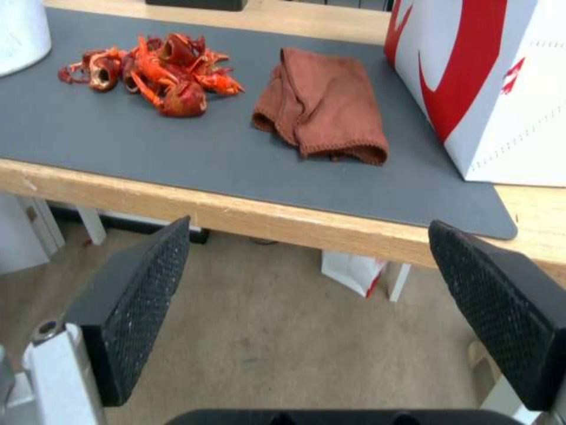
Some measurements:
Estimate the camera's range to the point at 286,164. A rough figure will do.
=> Depth: 27 cm.
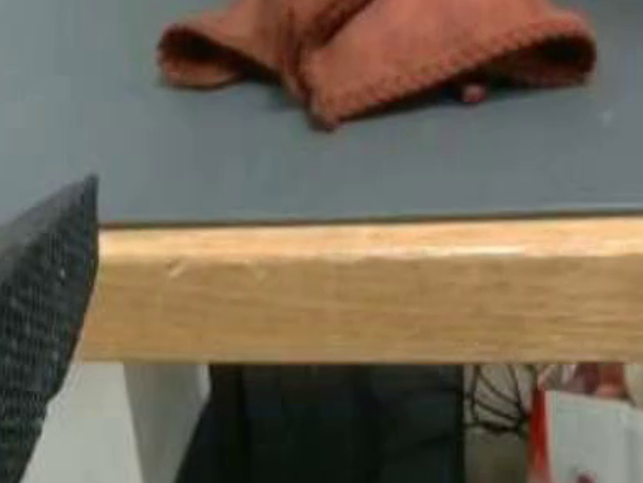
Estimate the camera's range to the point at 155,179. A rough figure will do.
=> Depth: 21 cm.
